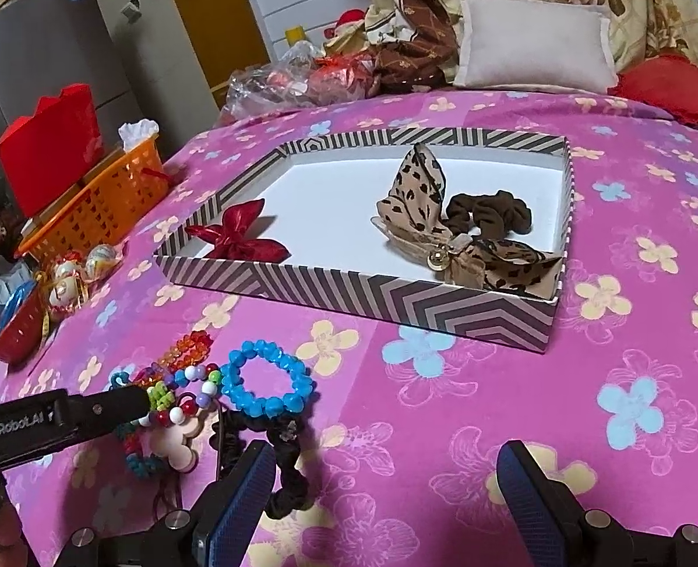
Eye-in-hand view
Distance of pixel (349, 484) from the lens? (in cm) Answer: 14.0
Pixel (254, 106) or pixel (117, 207), farther from camera? Answer: pixel (254, 106)
how far away is pixel (372, 380) from the camera in this shot
(in cm) Answer: 17.9
How far is pixel (157, 86) from pixel (688, 320)? (in cm) Answer: 195.6
depth from camera for pixel (688, 320)
(in cm) Answer: 14.2
Give me the depth of pixel (557, 316). (in cm) Answer: 17.5
Give the 3D distance separating pixel (557, 316) and pixel (117, 207). (in cm) Answer: 64.2
Judging from the image, how far is pixel (349, 484) from pixel (254, 106)? (in cm) Answer: 94.4
